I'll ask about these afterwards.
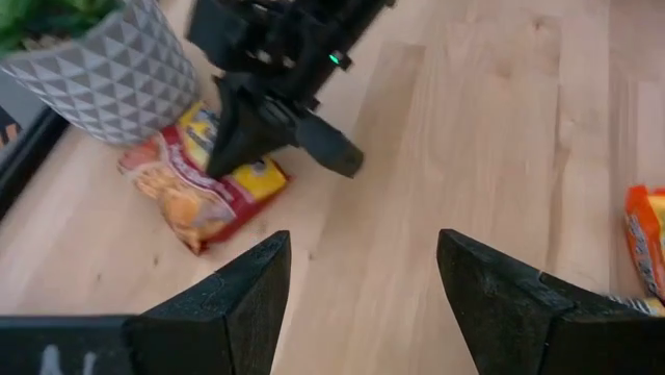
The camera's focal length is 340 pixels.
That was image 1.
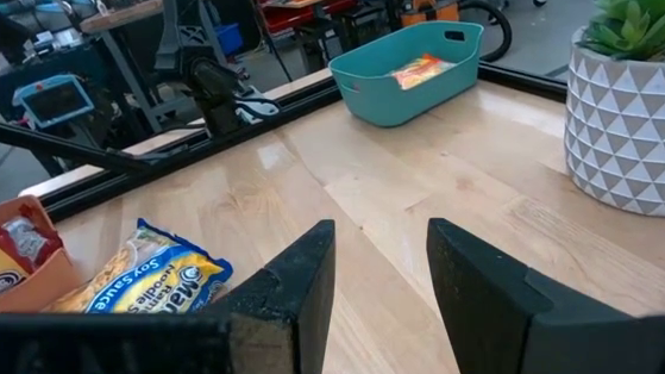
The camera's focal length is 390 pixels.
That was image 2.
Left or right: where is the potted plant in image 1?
Left.
